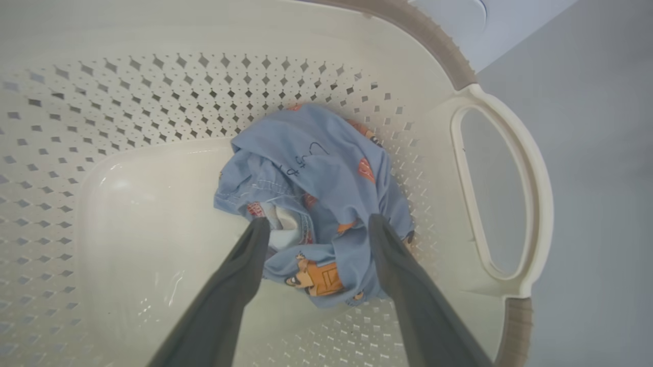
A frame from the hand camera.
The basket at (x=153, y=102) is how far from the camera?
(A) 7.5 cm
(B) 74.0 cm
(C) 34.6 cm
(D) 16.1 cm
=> D
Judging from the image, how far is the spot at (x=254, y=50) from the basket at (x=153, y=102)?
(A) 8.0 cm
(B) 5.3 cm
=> A
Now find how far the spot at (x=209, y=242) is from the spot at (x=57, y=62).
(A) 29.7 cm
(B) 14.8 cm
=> B
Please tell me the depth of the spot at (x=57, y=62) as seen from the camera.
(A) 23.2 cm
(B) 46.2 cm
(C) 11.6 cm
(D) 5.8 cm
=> C
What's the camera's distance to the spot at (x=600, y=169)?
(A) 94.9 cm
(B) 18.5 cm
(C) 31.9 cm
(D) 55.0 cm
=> C
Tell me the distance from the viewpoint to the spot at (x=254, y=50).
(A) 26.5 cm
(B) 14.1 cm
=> B
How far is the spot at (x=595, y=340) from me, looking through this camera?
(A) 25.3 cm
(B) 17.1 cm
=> A
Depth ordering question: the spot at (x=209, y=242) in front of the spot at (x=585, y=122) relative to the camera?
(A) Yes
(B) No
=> A
